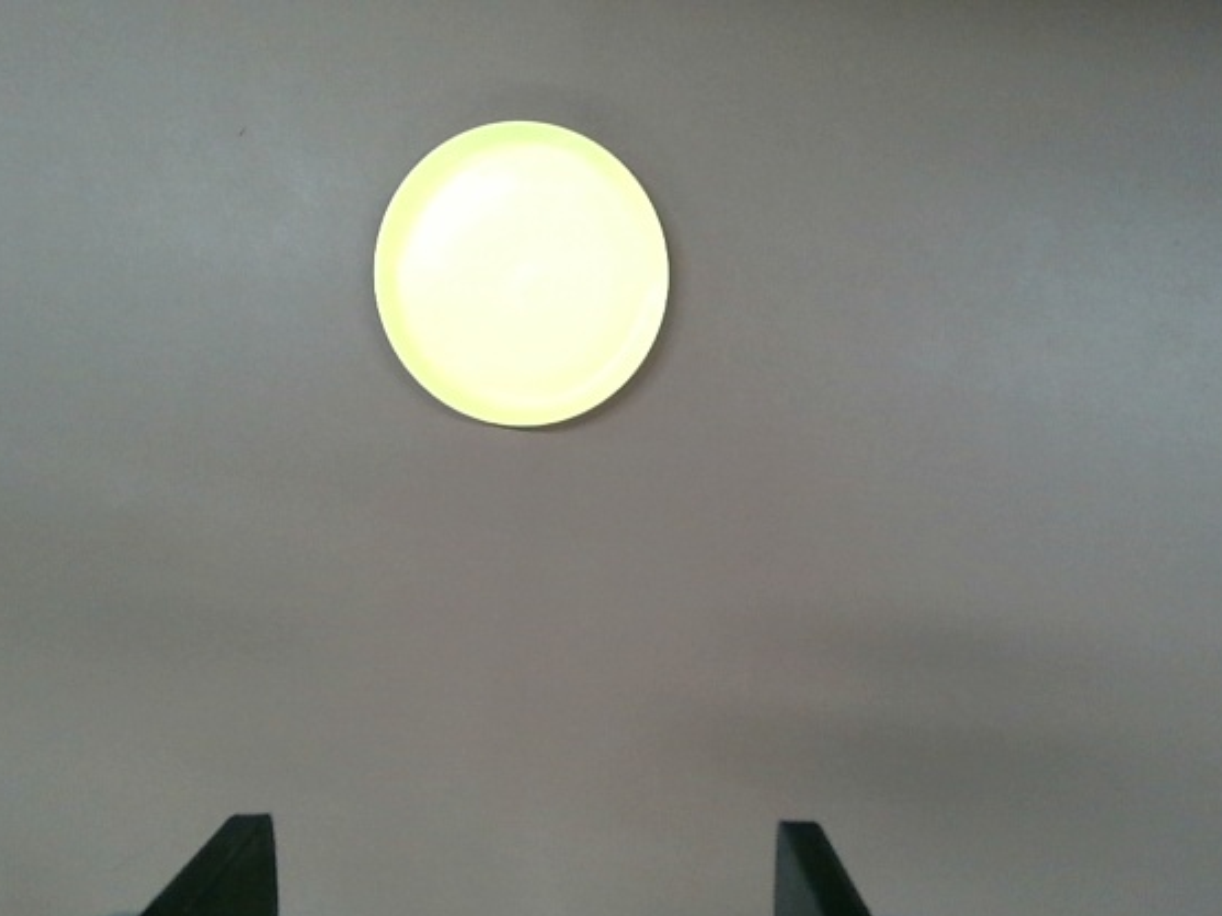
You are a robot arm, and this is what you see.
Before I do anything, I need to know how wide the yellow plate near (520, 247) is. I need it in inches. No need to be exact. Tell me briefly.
To fit around the yellow plate near (520, 247), the fingers should spread 7 in.

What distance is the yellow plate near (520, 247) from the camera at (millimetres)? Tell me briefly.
Looking through the camera, the yellow plate near (520, 247) is about 543 mm away.

